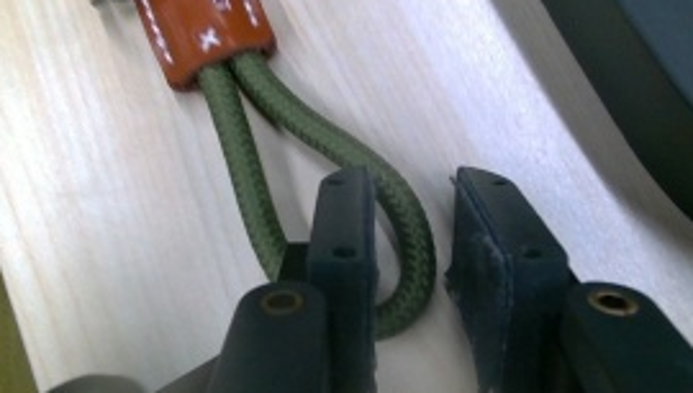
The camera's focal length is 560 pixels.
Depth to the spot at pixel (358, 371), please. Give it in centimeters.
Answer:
It's about 7.5 cm away.
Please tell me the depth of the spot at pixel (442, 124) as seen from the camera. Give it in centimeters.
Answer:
Roughly 11.6 cm.
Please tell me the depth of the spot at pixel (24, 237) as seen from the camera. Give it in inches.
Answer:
Roughly 5.0 in.
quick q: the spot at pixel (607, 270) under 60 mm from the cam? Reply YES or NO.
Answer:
NO
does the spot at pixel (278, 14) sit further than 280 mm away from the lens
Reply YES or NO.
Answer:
NO
